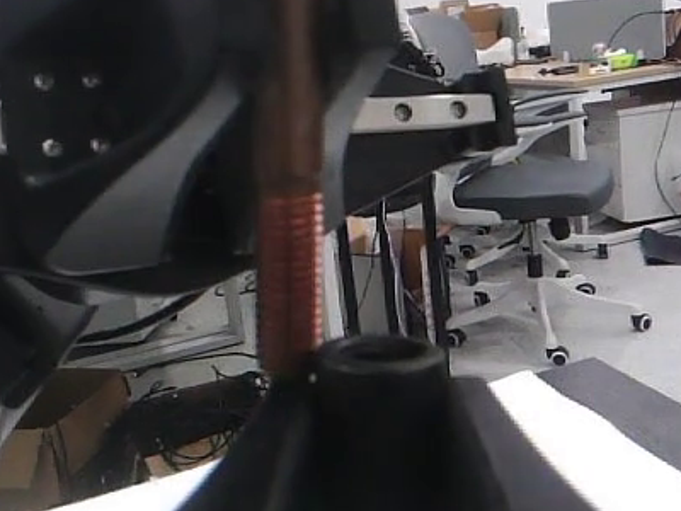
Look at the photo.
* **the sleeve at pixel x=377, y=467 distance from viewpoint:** 0.3 ft
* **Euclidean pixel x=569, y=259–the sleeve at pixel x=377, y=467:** 11.4 ft
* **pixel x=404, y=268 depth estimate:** 8.9 ft
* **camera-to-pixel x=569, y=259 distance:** 11.3 ft
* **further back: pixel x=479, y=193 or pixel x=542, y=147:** pixel x=542, y=147
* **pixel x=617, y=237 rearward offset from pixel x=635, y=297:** 1.8 ft
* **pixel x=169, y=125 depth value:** 0.4 ft
